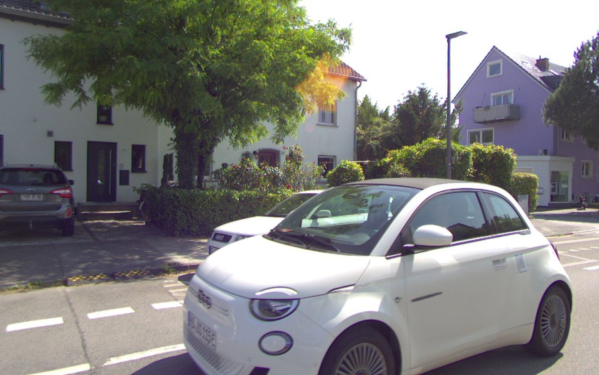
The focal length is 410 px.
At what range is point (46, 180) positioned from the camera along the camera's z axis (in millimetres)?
8747

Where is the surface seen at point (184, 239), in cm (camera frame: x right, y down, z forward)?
(-246, 107, 857)

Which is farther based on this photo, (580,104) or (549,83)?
(549,83)

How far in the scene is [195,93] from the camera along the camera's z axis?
8.97 meters

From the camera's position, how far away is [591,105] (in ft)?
88.0

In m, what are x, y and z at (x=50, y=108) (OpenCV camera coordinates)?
(-8.53, -2.60, 13.37)

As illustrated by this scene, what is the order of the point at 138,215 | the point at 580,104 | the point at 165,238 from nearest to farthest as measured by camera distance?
1. the point at 165,238
2. the point at 138,215
3. the point at 580,104

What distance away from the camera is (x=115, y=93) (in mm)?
12926

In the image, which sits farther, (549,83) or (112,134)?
(549,83)

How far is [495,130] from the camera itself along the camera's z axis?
119ft

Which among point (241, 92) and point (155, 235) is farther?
point (241, 92)

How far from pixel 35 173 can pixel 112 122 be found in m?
6.36

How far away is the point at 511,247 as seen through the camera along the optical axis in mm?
3549

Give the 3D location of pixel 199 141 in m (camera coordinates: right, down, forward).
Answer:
(-2.97, -1.28, 11.82)

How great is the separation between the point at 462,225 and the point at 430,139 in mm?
13836

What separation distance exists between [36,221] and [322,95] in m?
7.98

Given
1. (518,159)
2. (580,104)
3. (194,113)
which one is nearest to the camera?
(194,113)

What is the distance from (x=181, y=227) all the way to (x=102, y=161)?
640 centimetres

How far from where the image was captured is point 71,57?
8.38 meters

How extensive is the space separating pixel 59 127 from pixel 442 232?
1420 cm

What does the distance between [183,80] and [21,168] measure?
4078 millimetres

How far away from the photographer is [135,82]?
9.48 meters

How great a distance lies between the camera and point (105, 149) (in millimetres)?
14606
